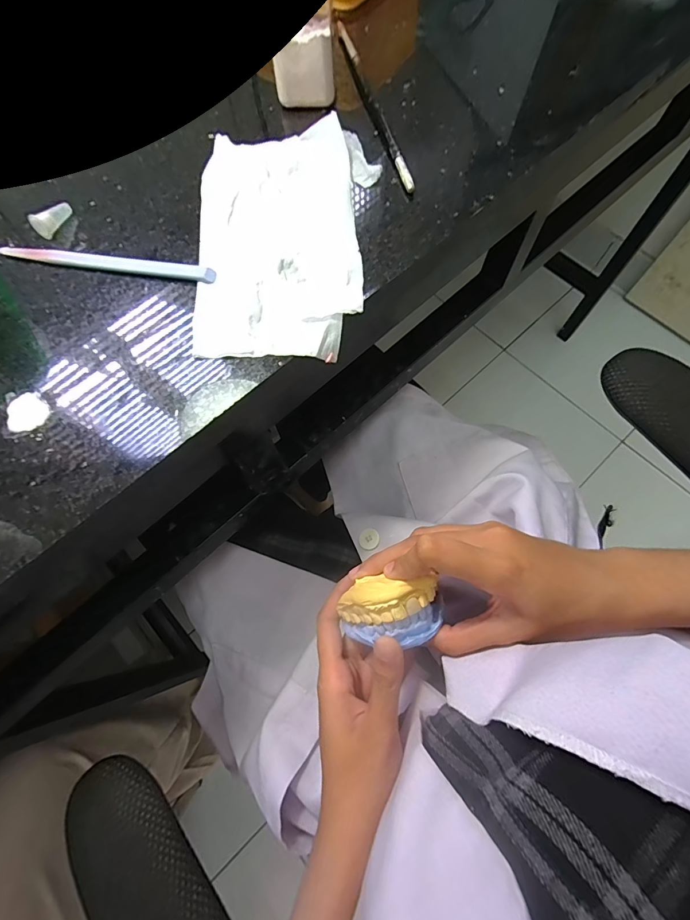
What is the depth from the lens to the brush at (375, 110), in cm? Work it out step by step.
Edges: (335, 22), (412, 196)
Physical size parallel to the image plane: about 13.5 cm
Size in the image = sqrt((412 - 335)^2 + (196 - 22)^2) = 190 px
Focal length: about 380 px
Distance = focal length * physical size / size in the image = 380 * 13.5 / 190 = 27.0 cm
